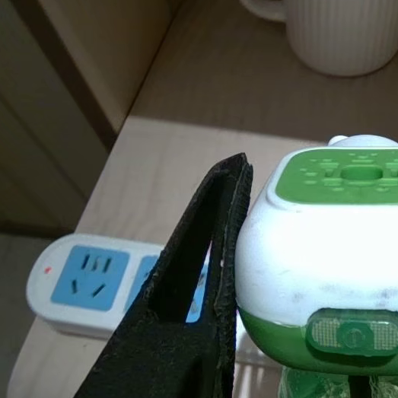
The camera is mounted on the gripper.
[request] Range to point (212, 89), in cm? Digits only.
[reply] 39.2
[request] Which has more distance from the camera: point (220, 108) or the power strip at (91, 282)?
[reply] point (220, 108)
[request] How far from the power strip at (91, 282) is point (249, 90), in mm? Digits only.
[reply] 185
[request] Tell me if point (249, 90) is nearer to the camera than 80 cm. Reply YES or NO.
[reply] YES
